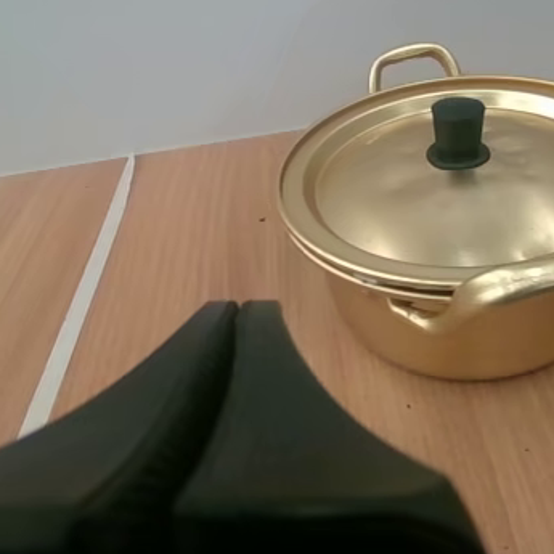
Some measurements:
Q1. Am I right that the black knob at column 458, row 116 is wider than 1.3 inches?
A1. no

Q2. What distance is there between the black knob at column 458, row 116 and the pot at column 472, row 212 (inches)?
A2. About 1.7 inches.

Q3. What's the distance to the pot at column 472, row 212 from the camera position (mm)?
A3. Its depth is about 248 millimeters.

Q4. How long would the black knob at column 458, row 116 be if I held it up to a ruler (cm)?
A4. It's about 3.1 centimeters long.

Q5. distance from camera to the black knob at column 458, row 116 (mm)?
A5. 263 millimeters or so.

